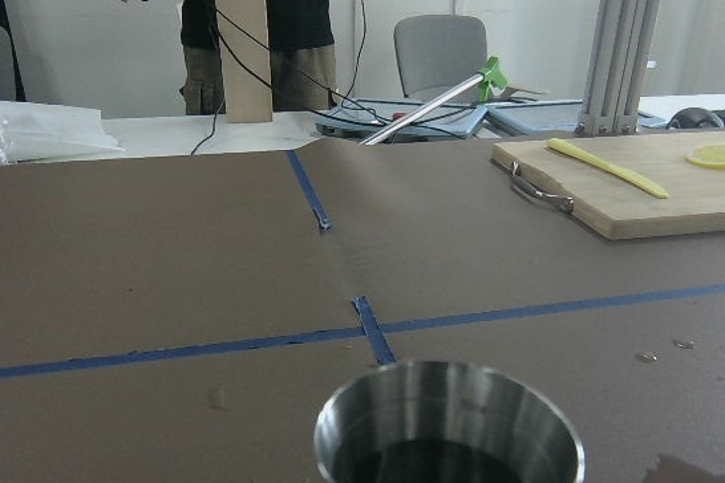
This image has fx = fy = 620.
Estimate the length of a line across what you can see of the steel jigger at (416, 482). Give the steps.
True span: about 6.4 cm
Opposite edges: (324, 482), (583, 482)
Span in pixels = 583 - 324 = 259 px
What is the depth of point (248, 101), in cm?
123.6
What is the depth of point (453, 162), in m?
0.664
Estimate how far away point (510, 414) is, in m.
0.176
